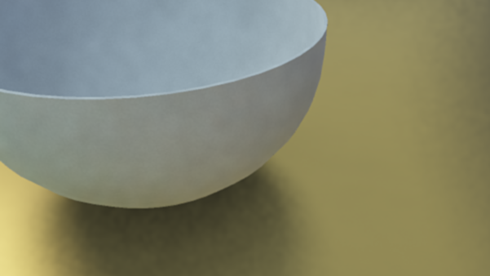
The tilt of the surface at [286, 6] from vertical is 2 degrees.
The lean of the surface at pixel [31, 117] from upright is 1 degree.
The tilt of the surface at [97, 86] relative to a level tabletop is 48 degrees.
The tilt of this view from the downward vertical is 59 degrees.
